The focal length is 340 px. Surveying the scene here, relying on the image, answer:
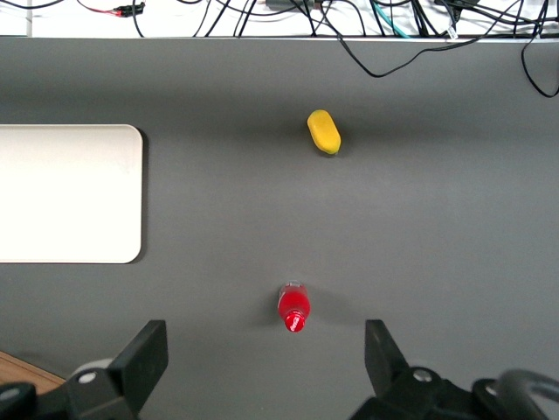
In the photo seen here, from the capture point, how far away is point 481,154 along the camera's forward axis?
0.66 metres

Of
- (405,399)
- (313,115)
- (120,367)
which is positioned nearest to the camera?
(405,399)

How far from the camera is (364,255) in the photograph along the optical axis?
64.9cm

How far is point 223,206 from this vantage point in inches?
25.63

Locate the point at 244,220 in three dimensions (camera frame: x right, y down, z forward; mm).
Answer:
(-74, 19, 650)

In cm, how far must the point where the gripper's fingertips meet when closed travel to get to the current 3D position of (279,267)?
49.6

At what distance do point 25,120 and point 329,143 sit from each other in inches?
23.42

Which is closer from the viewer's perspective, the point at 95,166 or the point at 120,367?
the point at 120,367

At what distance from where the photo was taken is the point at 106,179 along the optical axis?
0.65 meters

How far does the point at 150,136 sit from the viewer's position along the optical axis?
65.5 centimetres

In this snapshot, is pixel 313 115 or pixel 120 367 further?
pixel 313 115

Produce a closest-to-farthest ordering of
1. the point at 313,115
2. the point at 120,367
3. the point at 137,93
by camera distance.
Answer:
the point at 120,367 < the point at 313,115 < the point at 137,93

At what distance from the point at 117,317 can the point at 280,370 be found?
1.084ft

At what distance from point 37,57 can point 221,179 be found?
0.44 metres

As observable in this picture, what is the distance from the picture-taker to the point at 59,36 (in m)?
0.66

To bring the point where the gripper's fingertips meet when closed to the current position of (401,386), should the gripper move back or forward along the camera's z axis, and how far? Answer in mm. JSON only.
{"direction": "back", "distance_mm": 64}

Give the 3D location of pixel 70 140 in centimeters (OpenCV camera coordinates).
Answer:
(-41.8, -13.7, 65.4)

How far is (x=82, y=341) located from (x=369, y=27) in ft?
2.73

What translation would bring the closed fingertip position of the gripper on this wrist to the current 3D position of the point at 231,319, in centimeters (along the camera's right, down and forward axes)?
(-9.1, 15.6, 48.9)

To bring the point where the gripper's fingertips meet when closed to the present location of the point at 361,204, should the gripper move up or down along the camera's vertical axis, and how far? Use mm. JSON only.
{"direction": "up", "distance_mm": 65}

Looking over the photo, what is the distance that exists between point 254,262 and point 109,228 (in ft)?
0.94

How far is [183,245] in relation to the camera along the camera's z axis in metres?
0.65

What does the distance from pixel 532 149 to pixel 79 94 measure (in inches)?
35.36

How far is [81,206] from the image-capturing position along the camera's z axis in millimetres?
649

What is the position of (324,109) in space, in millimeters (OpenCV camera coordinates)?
(80, -197, 658)

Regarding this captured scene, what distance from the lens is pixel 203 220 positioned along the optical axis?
650 mm
